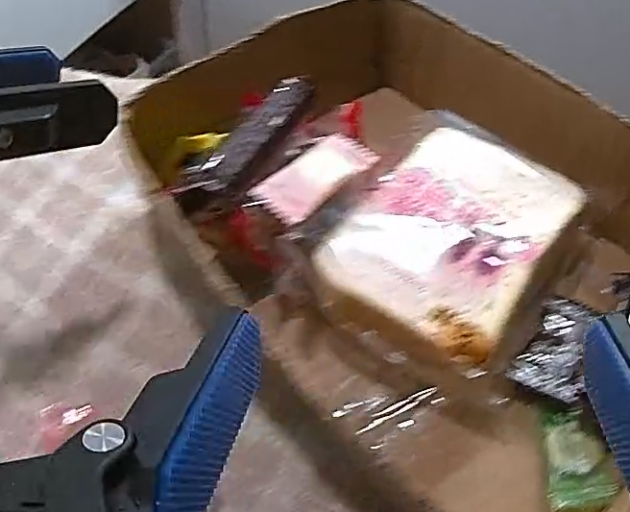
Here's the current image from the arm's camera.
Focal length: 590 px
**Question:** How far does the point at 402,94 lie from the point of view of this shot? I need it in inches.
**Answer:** The depth is 13.2 inches.

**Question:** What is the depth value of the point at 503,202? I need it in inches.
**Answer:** Approximately 9.2 inches.

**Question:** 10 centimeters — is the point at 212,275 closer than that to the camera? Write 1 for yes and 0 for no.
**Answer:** 0

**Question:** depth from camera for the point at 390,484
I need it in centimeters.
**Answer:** I'd say 16.8 centimeters.

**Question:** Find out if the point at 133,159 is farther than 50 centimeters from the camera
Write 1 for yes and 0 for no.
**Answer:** 0

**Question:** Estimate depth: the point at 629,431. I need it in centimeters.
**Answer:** Maybe 8.7 centimeters.

